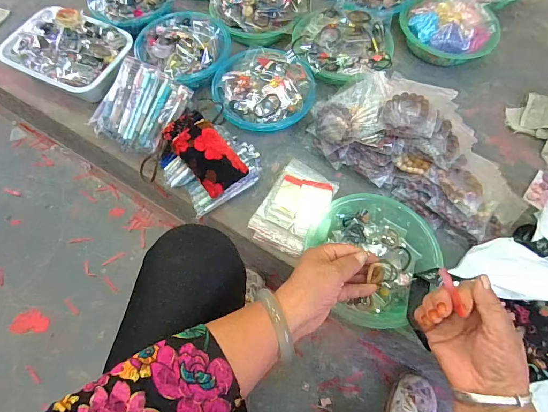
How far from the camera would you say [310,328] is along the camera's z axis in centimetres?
36.5

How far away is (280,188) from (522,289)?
0.441m

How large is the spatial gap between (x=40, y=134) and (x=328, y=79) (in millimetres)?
839

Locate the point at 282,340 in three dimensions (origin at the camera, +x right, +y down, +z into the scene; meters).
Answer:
(0.007, 0.130, 0.335)

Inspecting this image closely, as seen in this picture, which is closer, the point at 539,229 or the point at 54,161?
the point at 539,229

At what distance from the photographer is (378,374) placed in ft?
2.545

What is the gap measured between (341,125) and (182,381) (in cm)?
57.7

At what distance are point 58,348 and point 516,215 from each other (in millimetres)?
1040

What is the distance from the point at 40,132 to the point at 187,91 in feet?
1.802

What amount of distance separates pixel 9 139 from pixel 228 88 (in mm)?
745

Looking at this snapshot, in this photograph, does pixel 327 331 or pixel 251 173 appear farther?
pixel 327 331

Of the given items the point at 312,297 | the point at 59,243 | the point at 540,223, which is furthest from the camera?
the point at 59,243

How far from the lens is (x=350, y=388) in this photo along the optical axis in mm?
763

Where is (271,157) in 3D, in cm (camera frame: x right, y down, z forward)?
(-0.7, -11.0, 77.3)

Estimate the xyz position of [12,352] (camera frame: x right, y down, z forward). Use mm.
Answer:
(-599, 335, 757)

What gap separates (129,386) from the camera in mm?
288

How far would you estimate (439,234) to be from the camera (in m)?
0.723

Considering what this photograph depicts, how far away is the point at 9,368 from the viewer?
0.745 meters

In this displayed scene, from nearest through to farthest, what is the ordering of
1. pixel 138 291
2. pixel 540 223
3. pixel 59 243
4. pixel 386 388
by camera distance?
pixel 138 291 → pixel 540 223 → pixel 386 388 → pixel 59 243

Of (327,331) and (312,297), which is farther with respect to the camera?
(327,331)

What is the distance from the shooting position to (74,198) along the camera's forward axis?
923mm

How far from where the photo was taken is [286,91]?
2.419 feet

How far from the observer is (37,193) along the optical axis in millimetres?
919
